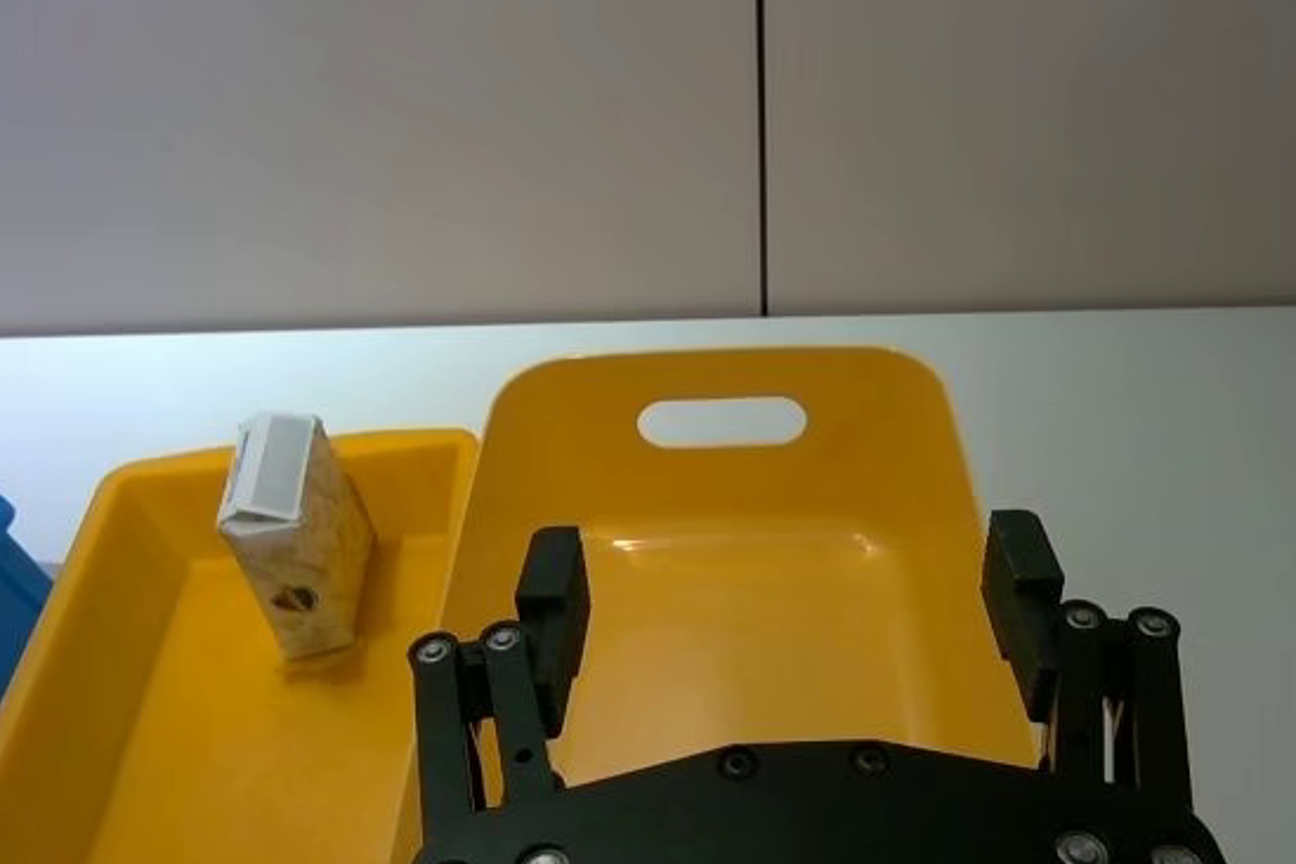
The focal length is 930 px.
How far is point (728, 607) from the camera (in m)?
0.485
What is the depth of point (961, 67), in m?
0.496
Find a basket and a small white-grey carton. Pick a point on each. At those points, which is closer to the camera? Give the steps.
Basket: at (721, 423), depth: about 57.6 cm
Small white-grey carton: at (300, 541), depth: about 40.9 cm
Compare the depths: 40.9 < 57.6
Answer: small white-grey carton
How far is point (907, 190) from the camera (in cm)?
55.7
